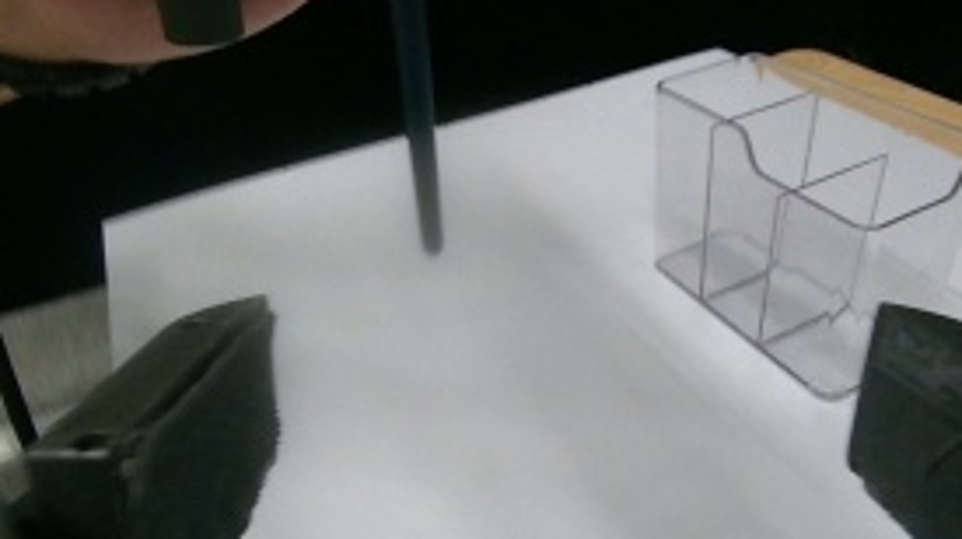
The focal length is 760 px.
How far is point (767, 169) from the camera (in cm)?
34.9
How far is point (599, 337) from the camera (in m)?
0.368
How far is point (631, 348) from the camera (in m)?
0.359
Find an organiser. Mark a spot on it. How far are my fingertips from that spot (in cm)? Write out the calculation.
Where the fingertips would meet: pixel (548, 355), depth ~ 11.2 cm
Organiser: pixel (795, 208), depth ~ 29.1 cm
Ahead = object depth - fingertip depth = 29.1 - 11.2 = 17.9 cm
Right of the fingertips ~ 10.9 cm
Down from the fingertips ~ -4.6 cm
Total distance = sqrt(ahead**2 + right**2 + down**2) = sqrt(17.9**2 + 10.9**2 + (-4.6)**2) = 21.5 cm
